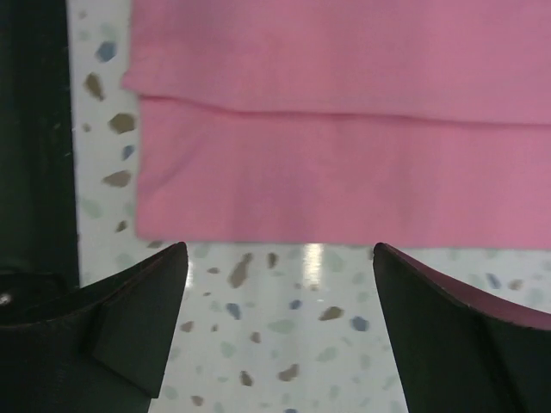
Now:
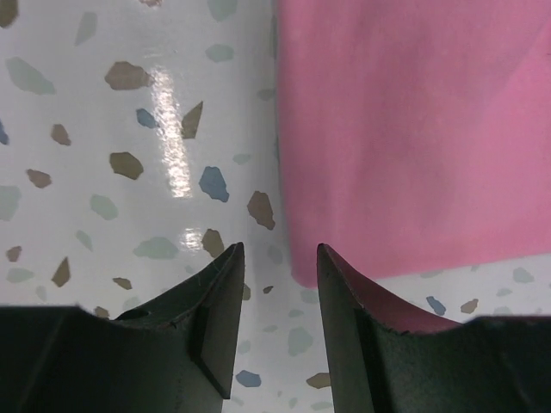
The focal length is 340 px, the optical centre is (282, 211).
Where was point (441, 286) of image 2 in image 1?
[496, 267]
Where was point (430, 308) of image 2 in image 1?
[488, 282]
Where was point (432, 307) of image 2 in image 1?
[489, 282]
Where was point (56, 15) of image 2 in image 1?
[303, 68]
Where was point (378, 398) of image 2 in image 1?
on the gripper
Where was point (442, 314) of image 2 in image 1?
[496, 288]
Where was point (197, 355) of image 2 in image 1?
on the gripper
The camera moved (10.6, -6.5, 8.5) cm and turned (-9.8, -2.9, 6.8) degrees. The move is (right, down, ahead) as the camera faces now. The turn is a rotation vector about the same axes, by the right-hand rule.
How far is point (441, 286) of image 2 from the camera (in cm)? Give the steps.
Same point in image 1: (496, 267)
Lens distortion: small
Corrected for the turn = (496, 267) rotated by (9.8, 2.9, -6.8) degrees = (521, 182)
Disparity in y = 182 - 286 = -104 px
Pixels from centre = 182 - 211 = -29 px
Depth = (focal length * move down - pixels from centre * move ahead) / disparity = (340 * (-6.5) - (-29) * 8.5) / (-104) = (-2210 - (-246.5)) / (-104) = -1963.5 / (-104) = 18.9 cm
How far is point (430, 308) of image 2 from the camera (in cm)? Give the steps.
Same point in image 1: (488, 282)
Lens distortion: small
Corrected for the turn = (488, 282) rotated by (9.8, 2.9, -6.8) degrees = (513, 198)
Disparity in y = 198 - 308 = -110 px
Pixels from centre = 198 - 211 = -13 px
Depth = (focal length * move down - pixels from centre * move ahead) / disparity = (340 * (-6.5) - (-13) * 8.5) / (-110) = (-2210 - (-110.5)) / (-110) = -2099.5 / (-110) = 19.1 cm
